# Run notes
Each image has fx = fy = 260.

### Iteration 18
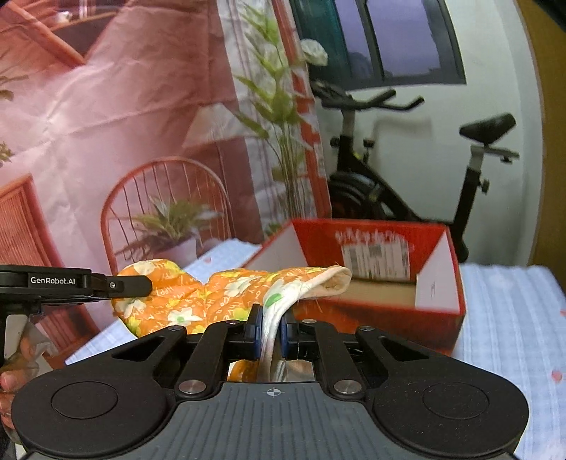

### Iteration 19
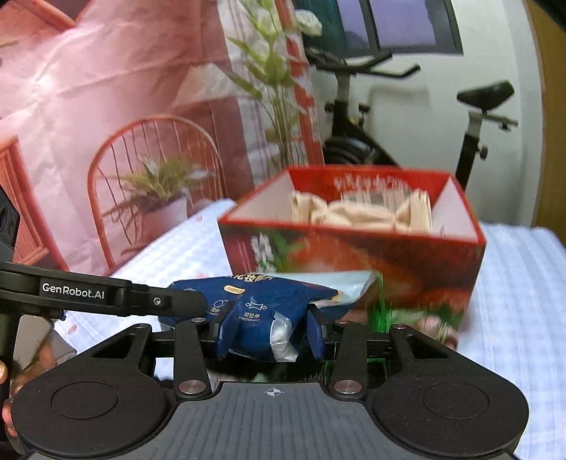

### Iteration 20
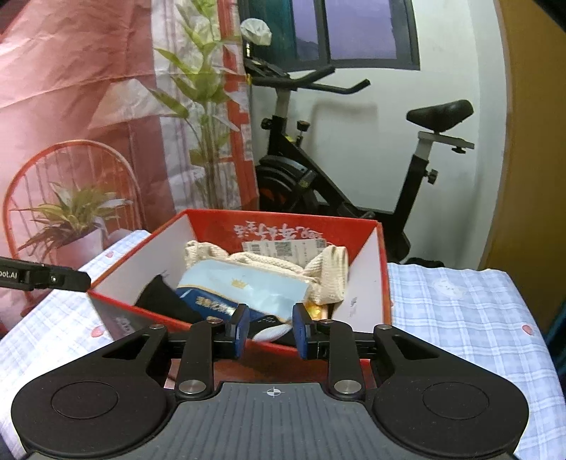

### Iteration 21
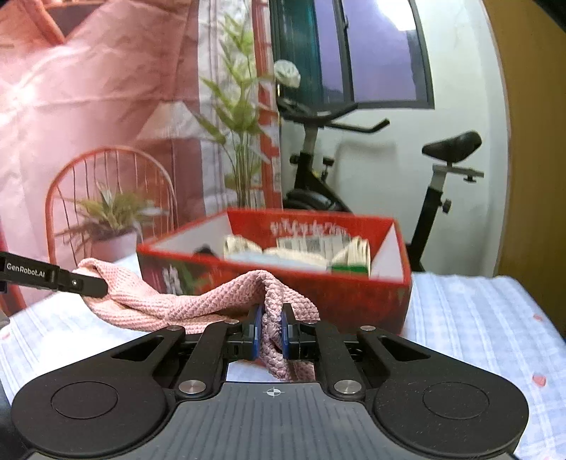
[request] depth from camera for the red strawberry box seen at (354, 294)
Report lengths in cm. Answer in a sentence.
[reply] The depth of the red strawberry box seen at (354, 294) is 20.7 cm.
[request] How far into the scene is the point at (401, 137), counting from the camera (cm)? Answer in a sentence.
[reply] The range from the camera to the point at (401, 137) is 107.7 cm.
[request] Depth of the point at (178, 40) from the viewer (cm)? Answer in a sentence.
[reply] The point at (178, 40) appears at a camera distance of 62.4 cm.
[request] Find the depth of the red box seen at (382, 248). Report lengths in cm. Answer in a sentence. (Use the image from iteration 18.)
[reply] The distance from the camera to the red box seen at (382, 248) is 45.8 cm.
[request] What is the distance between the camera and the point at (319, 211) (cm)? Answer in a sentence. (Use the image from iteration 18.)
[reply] As far as I can tell, the point at (319, 211) is 114.2 cm from the camera.
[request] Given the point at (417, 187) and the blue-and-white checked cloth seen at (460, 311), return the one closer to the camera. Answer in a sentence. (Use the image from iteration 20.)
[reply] Of the point at (417, 187) and the blue-and-white checked cloth seen at (460, 311), the shallower in depth is the blue-and-white checked cloth seen at (460, 311).
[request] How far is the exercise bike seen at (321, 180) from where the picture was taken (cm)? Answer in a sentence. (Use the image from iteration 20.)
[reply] Measured from the camera, the exercise bike seen at (321, 180) is 102.6 cm away.
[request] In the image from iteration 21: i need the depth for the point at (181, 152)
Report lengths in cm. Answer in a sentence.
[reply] Along the camera's viewing axis, the point at (181, 152) is 75.8 cm out.
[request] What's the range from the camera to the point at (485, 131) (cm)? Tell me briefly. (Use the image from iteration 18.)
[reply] The depth of the point at (485, 131) is 60.5 cm.
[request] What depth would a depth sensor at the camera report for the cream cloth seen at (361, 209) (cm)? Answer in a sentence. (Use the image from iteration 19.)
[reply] The range from the camera to the cream cloth seen at (361, 209) is 44.2 cm.
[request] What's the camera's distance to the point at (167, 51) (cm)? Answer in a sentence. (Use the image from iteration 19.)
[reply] As far as I can tell, the point at (167, 51) is 54.3 cm from the camera.
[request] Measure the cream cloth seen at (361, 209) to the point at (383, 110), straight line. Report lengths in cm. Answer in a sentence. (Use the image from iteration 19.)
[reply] The distance from the cream cloth seen at (361, 209) to the point at (383, 110) is 102.1 cm.
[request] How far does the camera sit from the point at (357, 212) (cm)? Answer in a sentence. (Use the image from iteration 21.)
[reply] Looking through the camera, the point at (357, 212) is about 132.0 cm away.
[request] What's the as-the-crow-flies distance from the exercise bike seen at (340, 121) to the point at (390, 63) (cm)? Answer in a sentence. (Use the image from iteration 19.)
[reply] A string stretched from the exercise bike seen at (340, 121) to the point at (390, 63) would measure 45.0 cm.
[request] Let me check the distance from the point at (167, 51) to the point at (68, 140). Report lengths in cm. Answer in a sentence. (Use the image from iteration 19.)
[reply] Going straight from the point at (167, 51) to the point at (68, 140) covers 36.1 cm.
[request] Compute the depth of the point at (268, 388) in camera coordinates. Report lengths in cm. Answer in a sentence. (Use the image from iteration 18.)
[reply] The distance from the camera to the point at (268, 388) is 5.7 cm.
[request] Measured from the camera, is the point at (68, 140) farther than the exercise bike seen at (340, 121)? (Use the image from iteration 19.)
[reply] Nope.
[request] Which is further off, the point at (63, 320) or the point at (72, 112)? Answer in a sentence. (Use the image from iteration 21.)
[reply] Of the point at (63, 320) and the point at (72, 112), the one sitting further away is the point at (72, 112).
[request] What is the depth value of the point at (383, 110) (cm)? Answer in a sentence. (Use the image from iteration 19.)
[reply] The estimated depth of the point at (383, 110) from the camera is 113.0 cm.
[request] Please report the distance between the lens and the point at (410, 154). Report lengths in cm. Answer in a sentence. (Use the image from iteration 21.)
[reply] From where the picture was taken, the point at (410, 154) is about 107.0 cm away.
